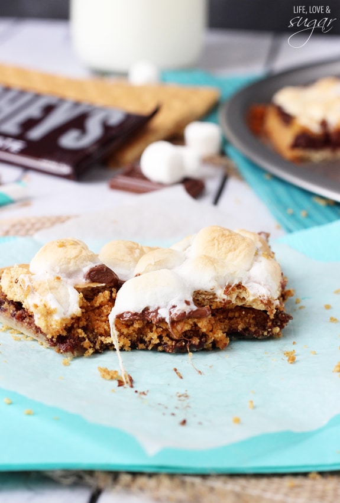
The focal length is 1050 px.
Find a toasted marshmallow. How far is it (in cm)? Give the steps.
Position in the image: (154, 294)
Edge pixels: (116, 299), (190, 290)
Span in the image = √((190 - 116)² + (299 - 290)²) = 75 px
Physical span ≈ 1.8 cm
Depth = focal length × physical span / span in the image = 1050 × 1.8 / 75 = 25.2 cm
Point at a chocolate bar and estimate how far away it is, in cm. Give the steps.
Position in the image: (147, 185)
Edge pixels: (110, 179), (203, 188)
Span in the image = √((203 - 110)² + (188 - 179)²) = 93 px
Physical span ≈ 3.2 cm
Depth = focal length × physical span / span in the image = 1050 × 3.2 / 93 = 36.1 cm
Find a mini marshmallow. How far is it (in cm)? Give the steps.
Position in the image: (162, 163)
Edge pixels: (145, 149), (182, 178)
Span in the image = √((182 - 145)² + (178 - 149)²) = 47 px
Physical span ≈ 1.6 cm
Depth = focal length × physical span / span in the image = 1050 × 1.6 / 47 = 35.7 cm
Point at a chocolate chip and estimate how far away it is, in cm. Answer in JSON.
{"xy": [102, 275], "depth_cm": 26.0}
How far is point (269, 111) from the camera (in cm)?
41.8
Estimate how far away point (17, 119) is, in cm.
38.8
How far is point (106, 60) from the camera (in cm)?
47.6
